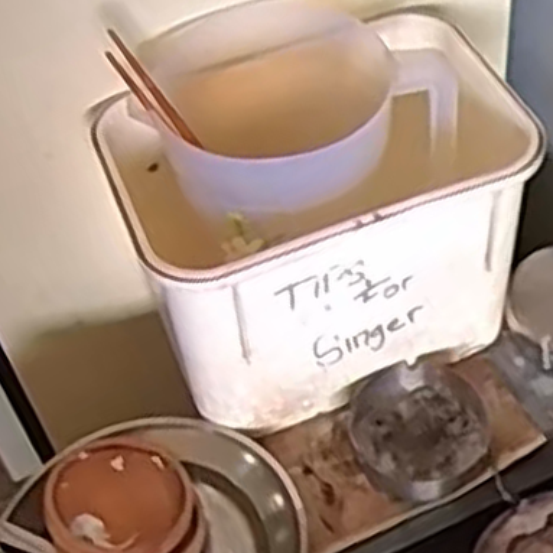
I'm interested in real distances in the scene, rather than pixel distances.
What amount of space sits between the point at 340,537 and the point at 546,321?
241 mm

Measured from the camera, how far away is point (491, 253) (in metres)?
0.71

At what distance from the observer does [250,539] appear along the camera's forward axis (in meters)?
0.74

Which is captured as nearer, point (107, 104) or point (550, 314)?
point (107, 104)

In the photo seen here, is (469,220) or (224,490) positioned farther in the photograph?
(224,490)

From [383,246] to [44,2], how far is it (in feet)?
1.45

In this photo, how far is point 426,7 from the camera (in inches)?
30.98

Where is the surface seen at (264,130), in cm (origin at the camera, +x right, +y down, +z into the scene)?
(-0.9, -11.3, 78.9)

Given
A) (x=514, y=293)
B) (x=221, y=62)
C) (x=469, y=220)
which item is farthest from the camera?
(x=514, y=293)

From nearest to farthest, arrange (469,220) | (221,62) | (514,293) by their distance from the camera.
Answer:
(469,220)
(221,62)
(514,293)

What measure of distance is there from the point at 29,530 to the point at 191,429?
13.0 cm

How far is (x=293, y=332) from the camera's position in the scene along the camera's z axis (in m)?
0.70

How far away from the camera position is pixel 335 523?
734 millimetres

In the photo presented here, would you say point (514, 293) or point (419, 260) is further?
point (514, 293)

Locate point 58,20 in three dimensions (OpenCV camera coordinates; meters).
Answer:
(-0.200, -0.234, 0.937)

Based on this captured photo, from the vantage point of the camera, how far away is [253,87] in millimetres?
762

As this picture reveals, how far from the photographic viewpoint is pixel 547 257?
81.9 centimetres

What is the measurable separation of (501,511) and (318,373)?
0.16 m

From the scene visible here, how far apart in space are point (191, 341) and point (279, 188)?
0.381 feet

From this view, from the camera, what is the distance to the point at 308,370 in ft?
2.42

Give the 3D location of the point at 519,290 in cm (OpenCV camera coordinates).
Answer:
(19.6, 1.2, 82.6)

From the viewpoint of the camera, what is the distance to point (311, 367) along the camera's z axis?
737 mm

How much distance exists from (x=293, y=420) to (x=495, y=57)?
352mm
